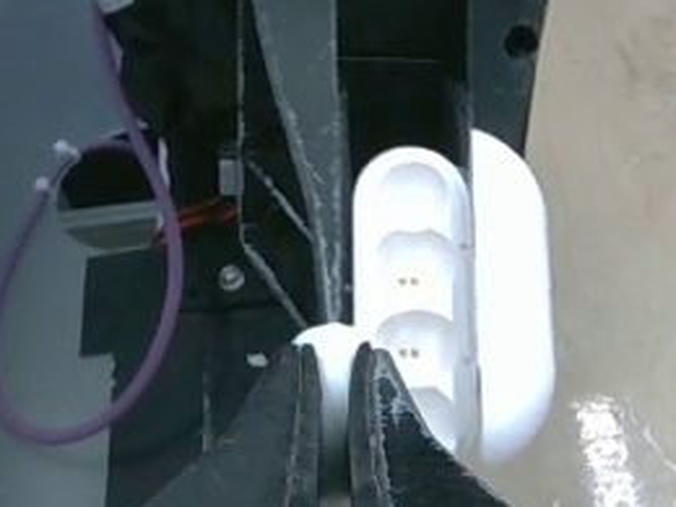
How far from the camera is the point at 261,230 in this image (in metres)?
0.262

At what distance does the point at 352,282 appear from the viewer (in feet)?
0.678

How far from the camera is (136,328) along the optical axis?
1.746 feet

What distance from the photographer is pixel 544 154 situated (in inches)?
23.03

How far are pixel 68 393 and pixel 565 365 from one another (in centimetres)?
24.7

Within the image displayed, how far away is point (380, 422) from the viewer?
10.8 centimetres

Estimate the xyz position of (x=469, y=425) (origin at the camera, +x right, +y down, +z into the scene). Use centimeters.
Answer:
(2.4, 3.2, 18.9)

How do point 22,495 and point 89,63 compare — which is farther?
point 89,63

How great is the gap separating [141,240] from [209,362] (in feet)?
0.306

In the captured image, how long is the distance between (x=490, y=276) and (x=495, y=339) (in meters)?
0.012

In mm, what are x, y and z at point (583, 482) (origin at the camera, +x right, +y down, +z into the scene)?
(111, 103, 461)

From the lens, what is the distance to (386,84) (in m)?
0.260

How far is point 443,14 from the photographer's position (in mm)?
252

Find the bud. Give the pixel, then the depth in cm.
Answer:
(334, 357), 13.5 cm

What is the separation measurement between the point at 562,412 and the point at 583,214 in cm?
12.2

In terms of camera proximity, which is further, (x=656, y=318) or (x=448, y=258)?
(x=656, y=318)

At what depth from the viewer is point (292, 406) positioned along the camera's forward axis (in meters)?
0.113

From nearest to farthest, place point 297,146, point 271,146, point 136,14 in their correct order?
point 297,146 → point 271,146 → point 136,14
